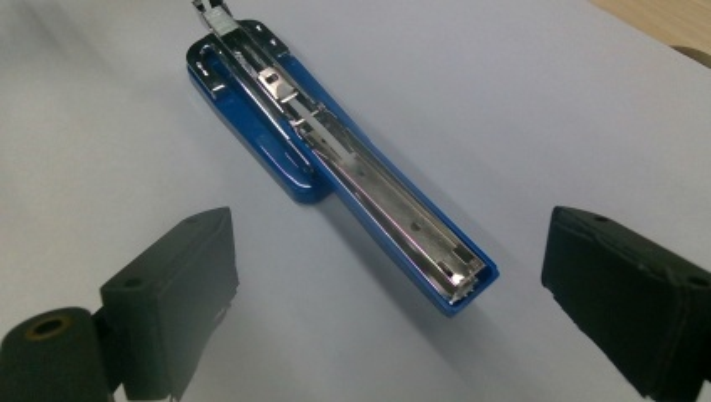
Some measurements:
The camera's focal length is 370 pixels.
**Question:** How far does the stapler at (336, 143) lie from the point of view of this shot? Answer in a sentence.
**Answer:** The depth is 160 mm.

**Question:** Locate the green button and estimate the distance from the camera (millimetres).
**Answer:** I don't see the green button anywhere in the frame.

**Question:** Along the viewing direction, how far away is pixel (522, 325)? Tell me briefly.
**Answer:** Maybe 152 mm.

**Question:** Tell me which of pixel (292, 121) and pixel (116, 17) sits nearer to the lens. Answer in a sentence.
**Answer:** Pixel (292, 121) is nearer the lens.

